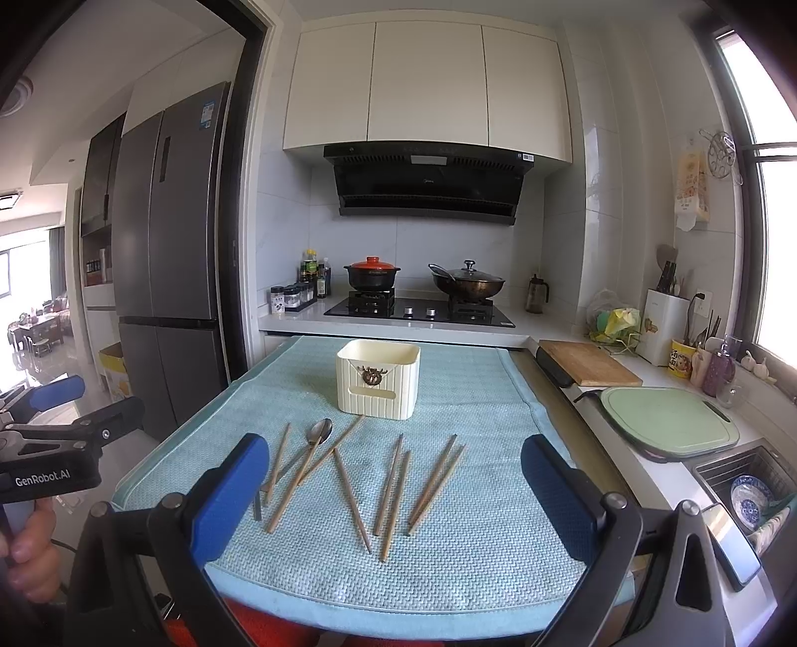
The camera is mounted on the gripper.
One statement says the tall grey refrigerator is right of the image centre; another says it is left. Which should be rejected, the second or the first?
The first.

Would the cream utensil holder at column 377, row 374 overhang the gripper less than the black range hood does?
Yes.

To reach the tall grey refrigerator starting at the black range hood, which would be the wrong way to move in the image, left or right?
Right.

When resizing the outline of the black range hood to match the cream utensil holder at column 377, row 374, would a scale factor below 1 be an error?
No.

